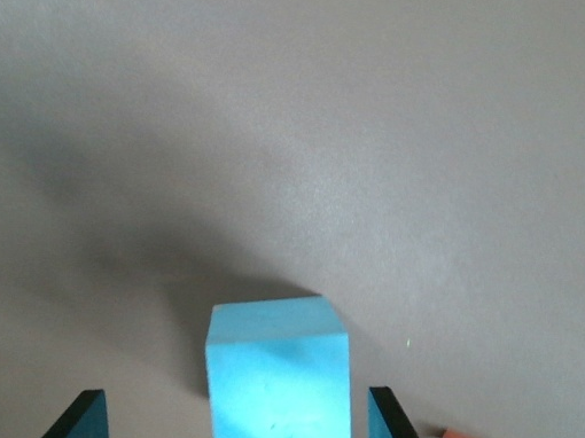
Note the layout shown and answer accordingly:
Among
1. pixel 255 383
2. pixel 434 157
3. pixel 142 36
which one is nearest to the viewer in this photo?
pixel 255 383

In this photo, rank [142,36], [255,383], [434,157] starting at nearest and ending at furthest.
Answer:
[255,383] → [142,36] → [434,157]

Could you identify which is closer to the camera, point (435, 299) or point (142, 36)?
point (142, 36)

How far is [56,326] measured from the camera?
0.23 m

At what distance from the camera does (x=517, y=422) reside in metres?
0.27

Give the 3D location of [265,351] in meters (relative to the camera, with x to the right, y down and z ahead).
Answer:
(-0.012, 0.057, 0.189)

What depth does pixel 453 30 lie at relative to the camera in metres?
0.24

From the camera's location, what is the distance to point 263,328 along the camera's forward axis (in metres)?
0.20

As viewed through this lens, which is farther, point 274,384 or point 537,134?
point 537,134

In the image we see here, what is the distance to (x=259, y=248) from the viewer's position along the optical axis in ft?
0.78

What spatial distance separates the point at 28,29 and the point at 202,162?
107mm

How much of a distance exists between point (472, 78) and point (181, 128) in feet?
0.51

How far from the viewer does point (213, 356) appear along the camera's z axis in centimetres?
18.6

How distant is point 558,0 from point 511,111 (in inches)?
2.43

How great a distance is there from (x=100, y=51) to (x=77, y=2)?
0.082 ft

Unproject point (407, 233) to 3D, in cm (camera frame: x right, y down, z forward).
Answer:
(6.3, 0.8, 24.7)

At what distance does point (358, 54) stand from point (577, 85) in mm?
123

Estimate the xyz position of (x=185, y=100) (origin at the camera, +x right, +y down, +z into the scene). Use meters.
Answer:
(-0.055, -0.061, 0.226)

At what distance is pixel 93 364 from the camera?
0.765 ft

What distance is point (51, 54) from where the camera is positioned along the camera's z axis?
215mm

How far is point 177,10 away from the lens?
221 mm

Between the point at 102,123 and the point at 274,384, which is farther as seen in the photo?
the point at 102,123

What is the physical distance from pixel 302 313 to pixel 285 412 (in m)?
0.05
